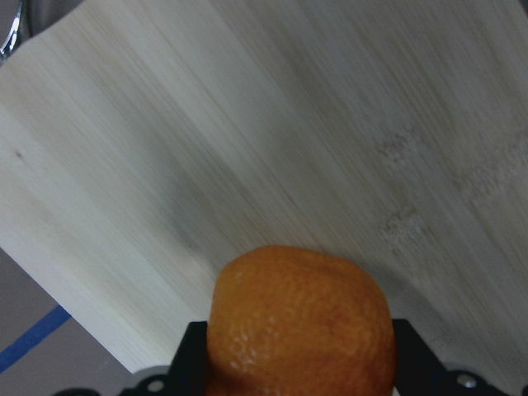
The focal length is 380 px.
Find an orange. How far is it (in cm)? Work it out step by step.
Pixel: (301, 323)
Endpoints: (209, 320), (390, 320)
Apparent size = 390 − 209 = 181 px
True size ≈ 6.5 cm
Depth = focal length × true size ÷ apparent size = 380 × 6.5 ÷ 181 = 13.6 cm
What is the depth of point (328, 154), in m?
0.16
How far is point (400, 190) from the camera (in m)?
0.16
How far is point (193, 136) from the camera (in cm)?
15.7
